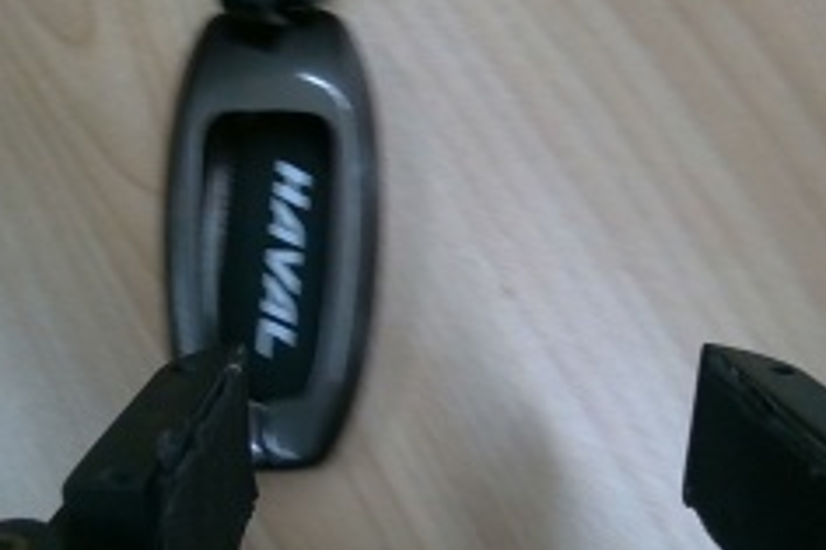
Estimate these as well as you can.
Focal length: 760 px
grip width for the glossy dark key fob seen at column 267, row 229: 3.9 centimetres
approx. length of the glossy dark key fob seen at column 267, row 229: 8.2 centimetres
